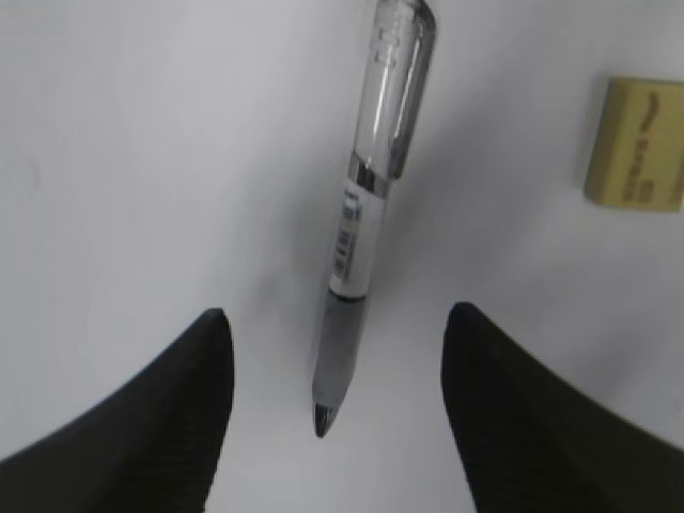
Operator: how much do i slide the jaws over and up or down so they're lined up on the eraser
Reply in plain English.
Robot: Move 7.3 cm to the right and 4.1 cm up to align with the eraser.
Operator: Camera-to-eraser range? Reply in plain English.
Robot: About 12.8 cm from the camera.
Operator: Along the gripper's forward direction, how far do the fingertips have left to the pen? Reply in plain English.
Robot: 3.0 cm.
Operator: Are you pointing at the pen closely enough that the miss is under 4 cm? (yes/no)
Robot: yes
